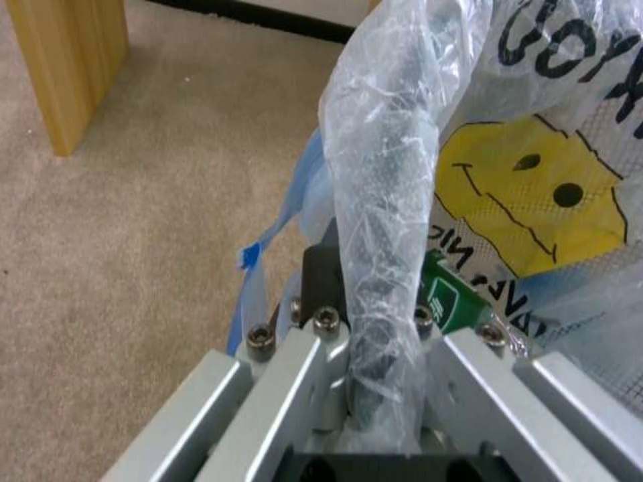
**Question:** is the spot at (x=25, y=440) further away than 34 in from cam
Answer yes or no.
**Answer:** No

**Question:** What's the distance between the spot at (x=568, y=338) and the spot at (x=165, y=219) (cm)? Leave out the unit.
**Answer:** 56.3

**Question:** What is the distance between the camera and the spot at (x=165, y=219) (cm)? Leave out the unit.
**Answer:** 56.5

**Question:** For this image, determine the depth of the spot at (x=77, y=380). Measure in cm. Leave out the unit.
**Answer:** 39.8

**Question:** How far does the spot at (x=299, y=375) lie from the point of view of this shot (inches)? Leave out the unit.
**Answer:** 3.1

